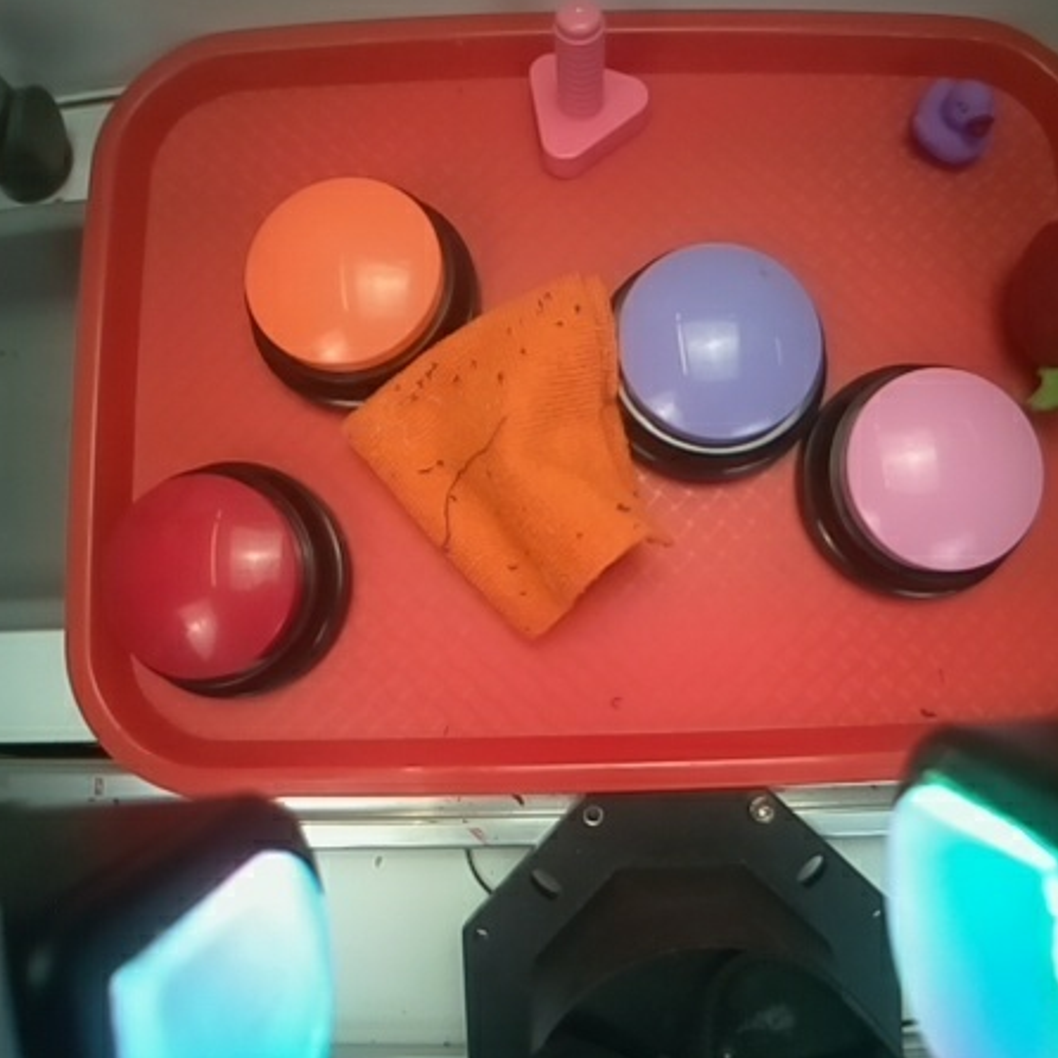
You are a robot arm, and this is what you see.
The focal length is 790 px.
How far does the red button at pixel (214, 577) lie from the point of view of this shot? A rough figure will do. Say it as you would aloud. -> Twenty-four centimetres.
Distance from the cloth at pixel (515, 449) to the orange button at pixel (349, 276)? A rough figure will do. Say it as you would aloud. -> Eight centimetres.
which is nearer, the cloth at pixel (515, 449) or the tray at pixel (608, 700) -> The cloth.
The purple button at pixel (717, 347): how wide? A rough figure will do. Say it as you would aloud. -> Seven centimetres.
Give the depth of the purple button at pixel (717, 347) relative to the camera. A rough figure will do. Say it as you would aloud. -> Twenty-six centimetres.
